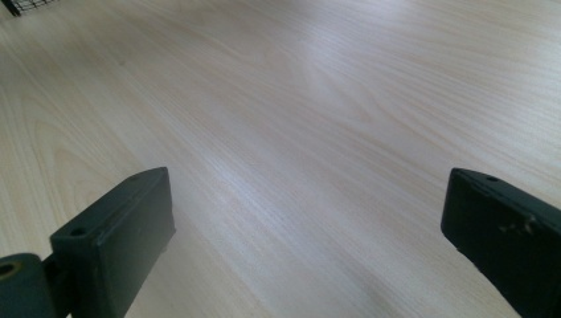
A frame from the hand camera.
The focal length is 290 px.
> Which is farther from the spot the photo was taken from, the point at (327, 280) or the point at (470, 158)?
the point at (470, 158)
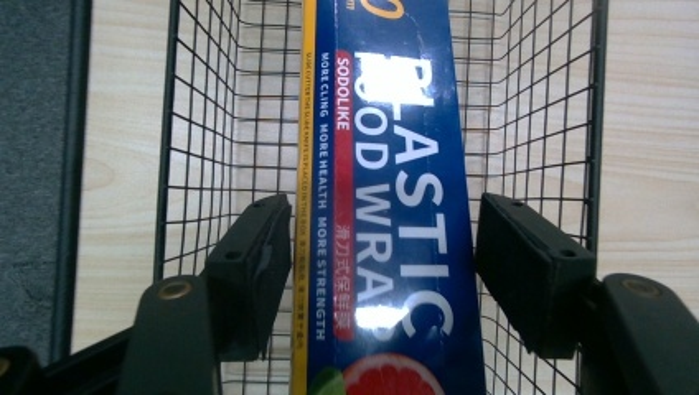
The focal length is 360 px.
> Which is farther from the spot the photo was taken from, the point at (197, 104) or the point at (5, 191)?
the point at (5, 191)
